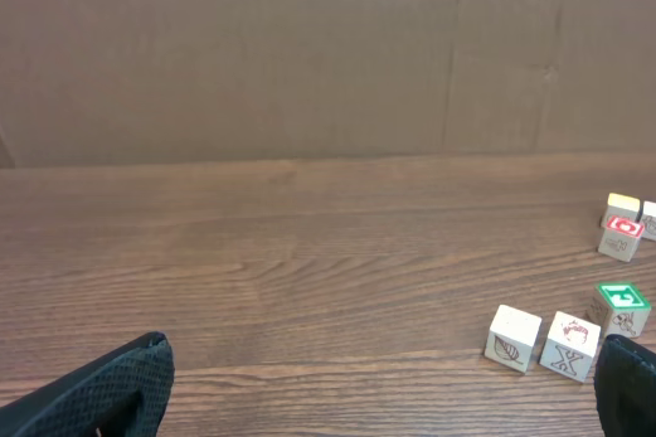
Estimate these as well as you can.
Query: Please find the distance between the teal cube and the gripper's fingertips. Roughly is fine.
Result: Looks like 28 cm.
